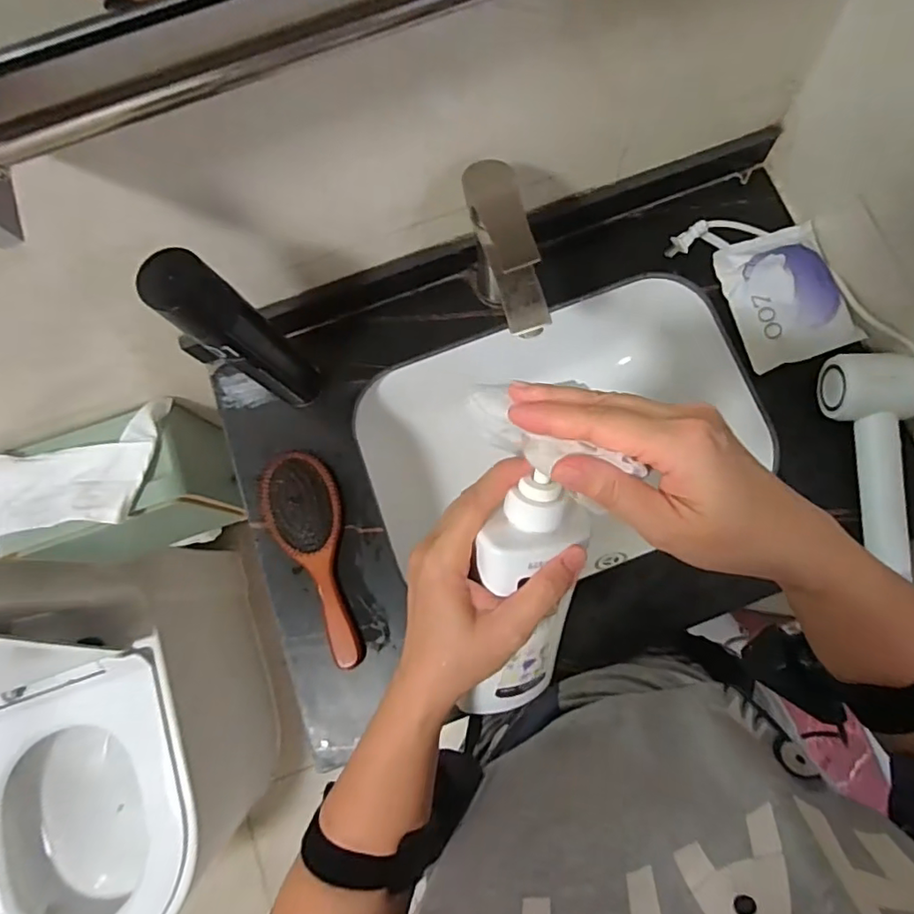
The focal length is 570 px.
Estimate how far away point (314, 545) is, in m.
0.568
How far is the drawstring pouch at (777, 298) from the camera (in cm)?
62.1
